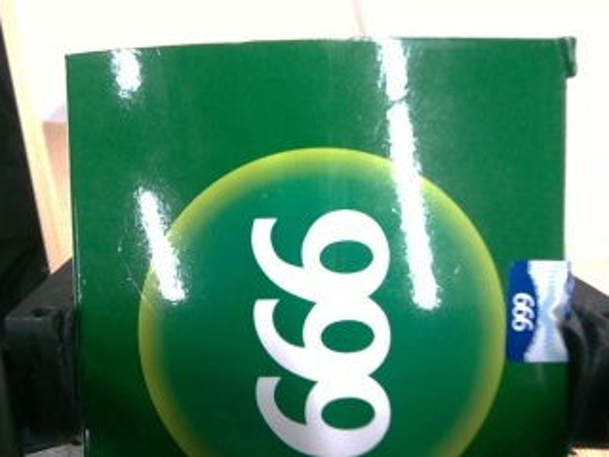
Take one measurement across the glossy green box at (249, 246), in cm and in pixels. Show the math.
Physical span ~ 7.7 cm
Opposite edges: (77, 246), (562, 246)
Apparent span = 562 - 77 = 485 px
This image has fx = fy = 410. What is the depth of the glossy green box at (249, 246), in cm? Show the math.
Distance from the camera = focal length * physical span / apparent span = 410 * 7.7 / 485 = 6.5 cm
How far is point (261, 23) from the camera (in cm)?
29.2
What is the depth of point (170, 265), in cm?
6.6
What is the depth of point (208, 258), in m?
0.066
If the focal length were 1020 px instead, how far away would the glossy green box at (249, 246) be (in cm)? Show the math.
Distance from the camera = focal length * physical span / apparent span = 1020 * 7.7 / 485 = 16.2 cm
